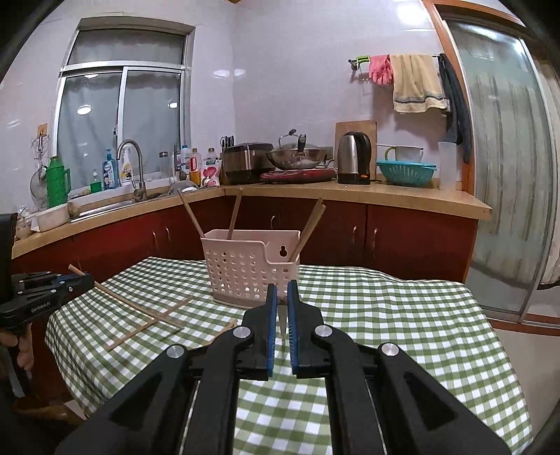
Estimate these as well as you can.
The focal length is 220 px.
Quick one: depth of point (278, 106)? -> 1358 millimetres
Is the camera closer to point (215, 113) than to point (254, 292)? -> nope
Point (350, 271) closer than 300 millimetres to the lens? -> nope
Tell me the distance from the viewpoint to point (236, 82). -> 1530 millimetres
